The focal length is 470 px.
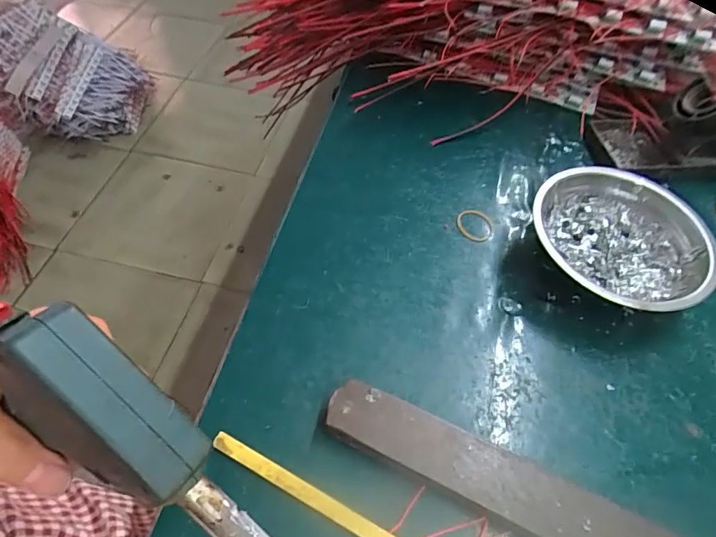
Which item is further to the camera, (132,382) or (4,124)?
(4,124)

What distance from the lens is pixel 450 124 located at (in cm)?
44.5

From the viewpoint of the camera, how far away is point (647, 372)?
1.029 feet

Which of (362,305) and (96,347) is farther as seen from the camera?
(362,305)

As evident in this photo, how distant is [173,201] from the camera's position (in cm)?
138.6

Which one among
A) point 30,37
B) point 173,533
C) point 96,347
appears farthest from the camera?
point 30,37

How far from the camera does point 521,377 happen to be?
307 millimetres

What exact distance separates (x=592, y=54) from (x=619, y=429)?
33.5cm

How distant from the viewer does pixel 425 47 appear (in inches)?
19.26

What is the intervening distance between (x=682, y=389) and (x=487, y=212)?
0.599 feet

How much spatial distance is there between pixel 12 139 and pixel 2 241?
1.201 feet

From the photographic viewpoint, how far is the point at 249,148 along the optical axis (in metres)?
1.913

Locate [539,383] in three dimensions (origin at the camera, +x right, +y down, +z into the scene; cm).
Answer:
(11.8, 7.5, 30.6)

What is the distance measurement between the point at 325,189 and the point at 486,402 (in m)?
0.214

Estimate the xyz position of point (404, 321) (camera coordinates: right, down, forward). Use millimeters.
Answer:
(32, 37, 328)

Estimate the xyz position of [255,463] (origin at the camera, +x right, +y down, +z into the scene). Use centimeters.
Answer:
(-5.8, 11.1, 26.4)

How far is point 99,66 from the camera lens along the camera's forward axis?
4.404ft

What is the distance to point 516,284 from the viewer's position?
1.148 feet

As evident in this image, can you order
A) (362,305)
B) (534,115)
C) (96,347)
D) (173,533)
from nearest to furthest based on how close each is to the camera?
(96,347) < (173,533) < (362,305) < (534,115)

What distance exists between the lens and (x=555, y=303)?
1.121ft

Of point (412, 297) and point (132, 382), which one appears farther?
point (412, 297)

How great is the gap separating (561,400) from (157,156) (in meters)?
1.388

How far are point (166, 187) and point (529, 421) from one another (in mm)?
1345
